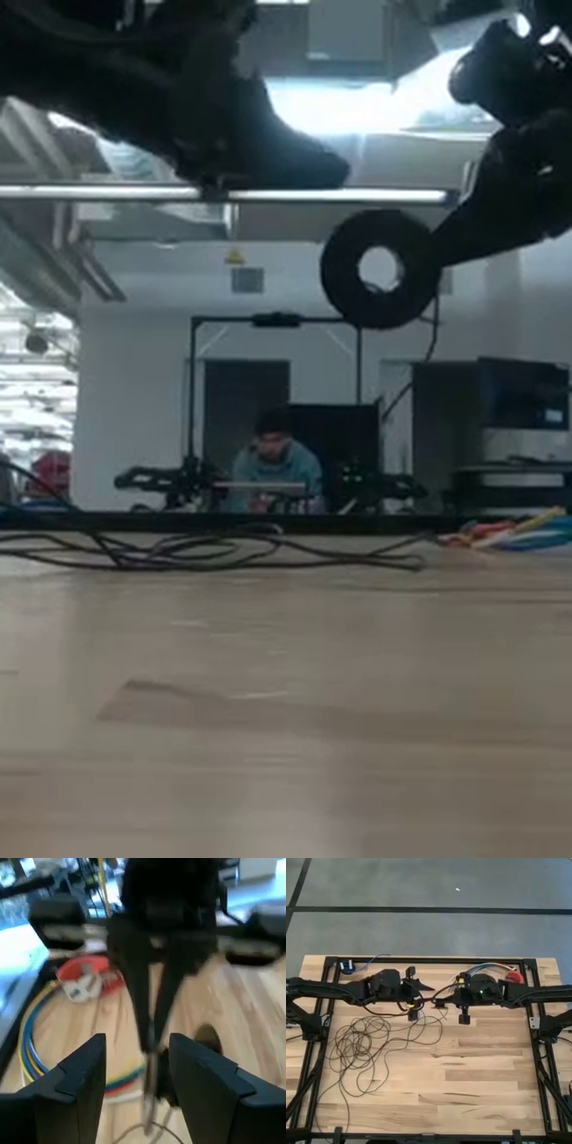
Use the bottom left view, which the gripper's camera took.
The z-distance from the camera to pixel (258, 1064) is 34.2 centimetres.
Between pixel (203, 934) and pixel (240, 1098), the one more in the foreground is pixel (240, 1098).
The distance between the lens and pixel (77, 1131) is 5.9 centimetres.
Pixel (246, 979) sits 46.7 centimetres from the camera.
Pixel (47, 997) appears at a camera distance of 53.4 centimetres.
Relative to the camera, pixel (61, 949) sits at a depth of 21.4 centimetres.
